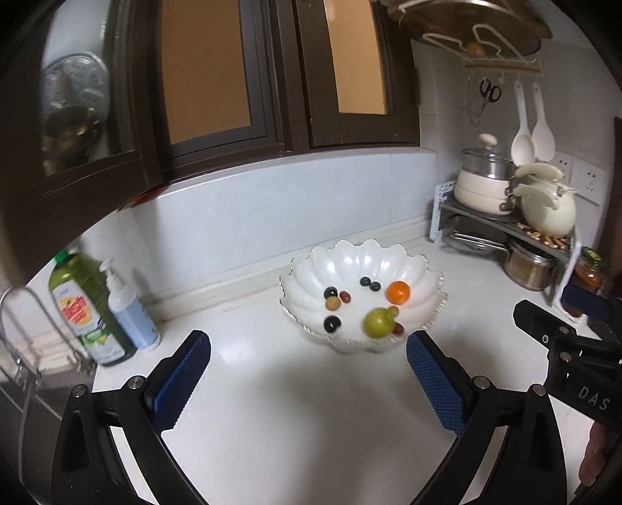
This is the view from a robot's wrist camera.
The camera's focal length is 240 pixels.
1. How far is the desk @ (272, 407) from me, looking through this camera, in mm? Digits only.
277
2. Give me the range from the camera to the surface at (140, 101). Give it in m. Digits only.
0.254
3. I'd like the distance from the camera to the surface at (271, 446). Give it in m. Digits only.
0.227
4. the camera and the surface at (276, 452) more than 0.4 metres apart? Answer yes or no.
no
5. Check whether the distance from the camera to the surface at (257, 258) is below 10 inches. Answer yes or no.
no
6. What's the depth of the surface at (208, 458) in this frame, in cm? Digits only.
20.6
